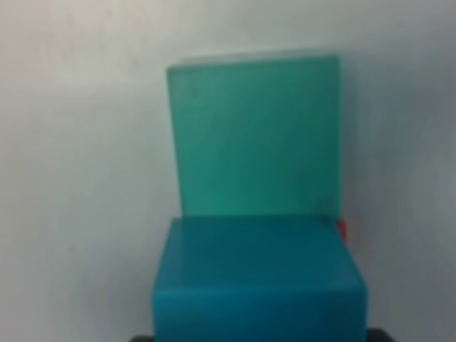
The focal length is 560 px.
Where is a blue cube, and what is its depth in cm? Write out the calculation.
Position in the image: (261, 296)
Edges: (155, 330), (364, 330)
Span in pixels = 364 - 155 = 209 px
Real span: about 4.0 cm
Depth = focal length * real span / span in pixels = 560 * 4.0 / 209 = 10.7 cm
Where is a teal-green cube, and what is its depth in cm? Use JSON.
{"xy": [236, 158], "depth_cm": 13.6}
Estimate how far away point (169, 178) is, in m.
0.162
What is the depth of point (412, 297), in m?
0.176
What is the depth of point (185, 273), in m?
0.112
